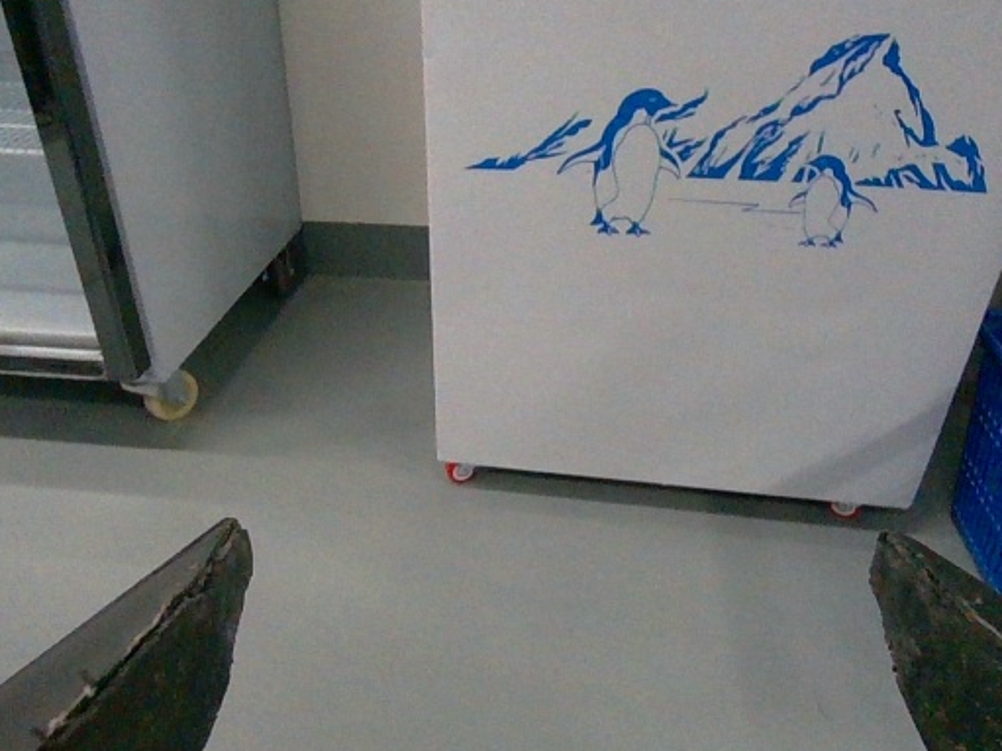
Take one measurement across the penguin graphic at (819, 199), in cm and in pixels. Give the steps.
Actual size ≈ 5.9 cm
Edge pixels: (801, 175), (842, 230)
Size in pixels = √((842 − 801)² + (230 − 175)²) = 69 px
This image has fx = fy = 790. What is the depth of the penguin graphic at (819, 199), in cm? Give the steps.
Distance from the camera = focal length × actual size ÷ size in pixels = 790 × 5.9 ÷ 69 = 67.6 cm
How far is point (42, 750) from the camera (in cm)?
6.2
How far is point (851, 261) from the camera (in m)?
0.67
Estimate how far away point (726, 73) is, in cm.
61.2
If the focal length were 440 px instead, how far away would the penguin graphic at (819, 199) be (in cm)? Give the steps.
Distance from the camera = focal length × actual size ÷ size in pixels = 440 × 5.9 ÷ 69 = 37.6 cm
